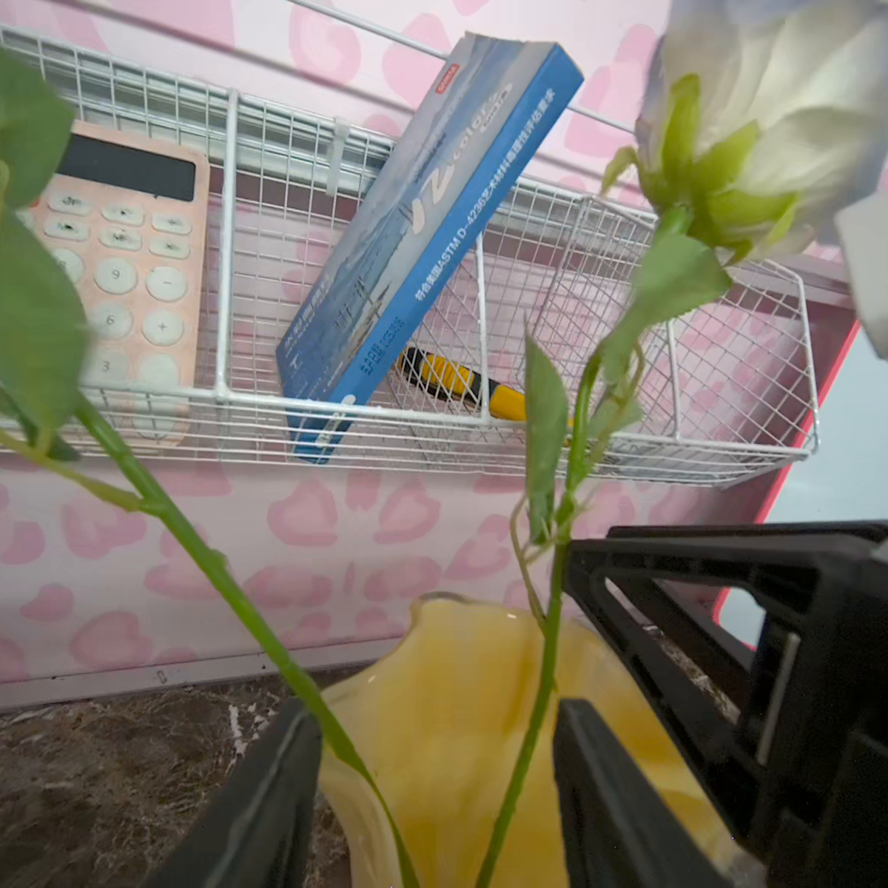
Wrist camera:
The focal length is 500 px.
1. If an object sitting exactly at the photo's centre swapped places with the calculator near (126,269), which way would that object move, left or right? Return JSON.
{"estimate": "left"}
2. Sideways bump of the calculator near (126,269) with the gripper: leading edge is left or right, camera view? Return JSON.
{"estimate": "left"}
